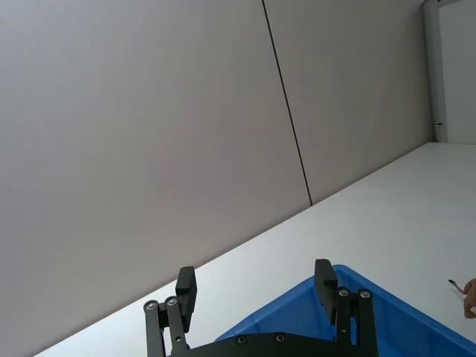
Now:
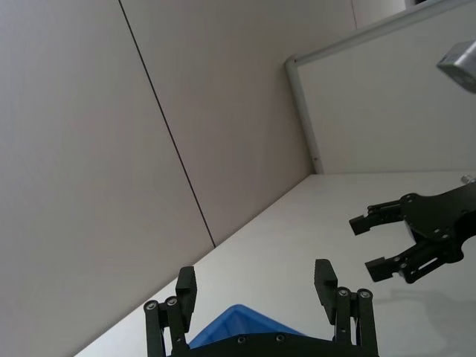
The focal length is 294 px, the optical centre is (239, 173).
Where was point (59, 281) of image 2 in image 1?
[172, 211]
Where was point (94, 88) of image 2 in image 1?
[214, 32]
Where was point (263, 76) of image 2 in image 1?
[392, 21]
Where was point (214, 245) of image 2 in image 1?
[311, 203]
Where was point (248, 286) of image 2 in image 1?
[346, 249]
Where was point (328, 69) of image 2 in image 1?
out of view
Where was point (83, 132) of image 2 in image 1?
[201, 75]
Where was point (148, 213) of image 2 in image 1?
[252, 162]
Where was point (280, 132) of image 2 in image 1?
[401, 90]
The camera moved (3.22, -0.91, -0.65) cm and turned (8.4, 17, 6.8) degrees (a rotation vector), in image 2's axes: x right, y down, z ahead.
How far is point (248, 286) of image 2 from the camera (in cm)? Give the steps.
Match in image 1: (346, 249)
Lens distortion: small
Without the rotation = (346, 249) rotated by (-8.4, -17, -6.8) degrees = (268, 282)
Parallax in x = 268 - 248 = 20 px
Pixels from centre = 268 - 239 = 29 px
Depth = (focal length * move right - pixels from centre * move ahead) / parallax = (294 * 3.22 - 29 * (-0.65)) / 20 = (946.68 - (-18.85)) / 20 = 965.53 / 20 = 48.3 cm
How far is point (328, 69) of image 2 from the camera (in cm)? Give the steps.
Match in image 1: out of view, so can't triangulate
Estimated depth ~ 74.5 cm
